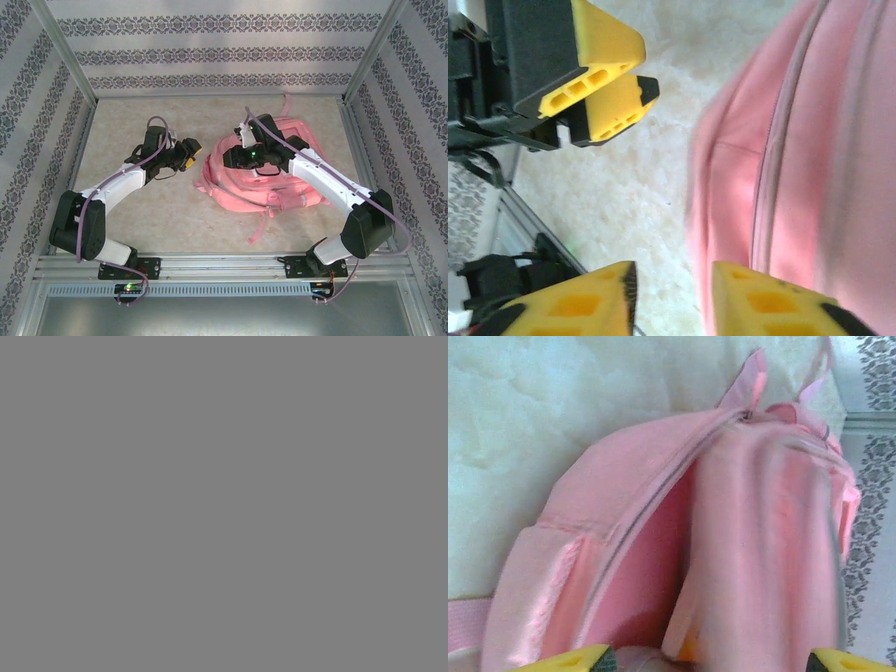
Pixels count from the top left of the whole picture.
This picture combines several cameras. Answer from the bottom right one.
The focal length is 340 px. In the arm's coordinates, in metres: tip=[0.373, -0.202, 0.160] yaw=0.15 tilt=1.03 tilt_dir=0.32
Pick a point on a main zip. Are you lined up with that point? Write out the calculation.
Main zip: pixel (654, 502)
Spot straight below the gripper: (460, 559)
Offset right in the picture ≈ 0.048 m
Offset up in the picture ≈ 0.030 m
Picture right, in the arm's axes = (cos(yaw), sin(yaw)) = (cos(0.15), sin(0.15)) = (0.989, 0.149)
Picture up, in the arm's axes = (-sin(yaw), cos(yaw)) = (-0.149, 0.989)
Move = offset right × picture right + offset up × picture up = 0.048 × (0.989, 0.149) + 0.030 × (-0.149, 0.989) = (0.043, 0.037) m
Target = tip + move = (0.373, -0.202) + (0.043, 0.037) = (0.416, -0.165) m
Length of the move = √(0.043² + 0.037²) = 0.057 m
Lined up (within 0.02 m)? 0.057 ≥ 0.02, so no
